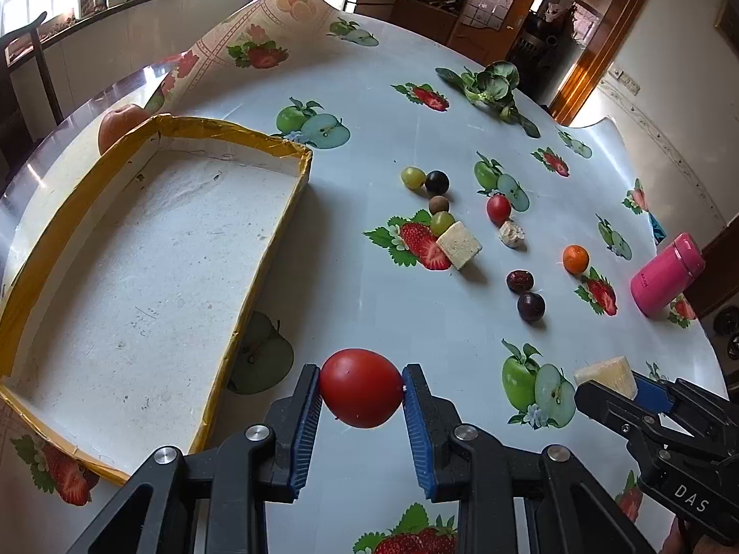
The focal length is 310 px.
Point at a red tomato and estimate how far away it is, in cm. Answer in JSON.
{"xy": [361, 387], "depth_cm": 10.6}
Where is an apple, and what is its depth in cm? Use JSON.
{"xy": [117, 124], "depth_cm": 21.4}
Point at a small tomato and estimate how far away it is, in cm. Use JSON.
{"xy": [498, 208], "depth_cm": 32.3}
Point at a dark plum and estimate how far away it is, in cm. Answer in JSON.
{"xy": [530, 306], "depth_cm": 26.0}
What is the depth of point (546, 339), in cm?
26.5
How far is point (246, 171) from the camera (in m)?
0.280
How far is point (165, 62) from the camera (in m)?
0.457
